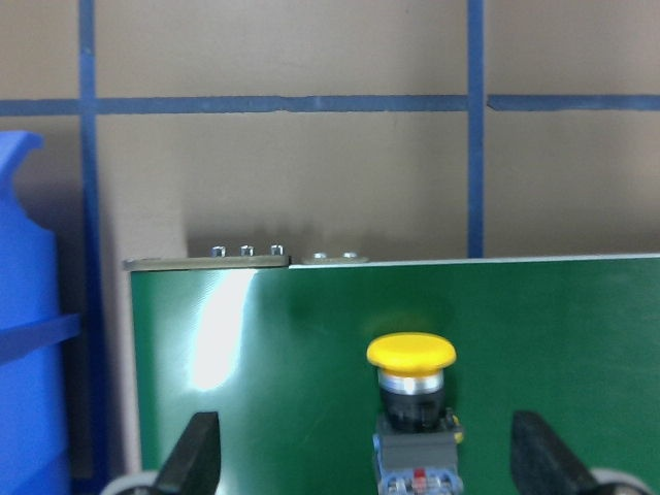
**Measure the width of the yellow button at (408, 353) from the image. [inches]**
0.8

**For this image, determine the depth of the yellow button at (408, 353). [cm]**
22.4

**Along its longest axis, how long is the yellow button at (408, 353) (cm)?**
4.2

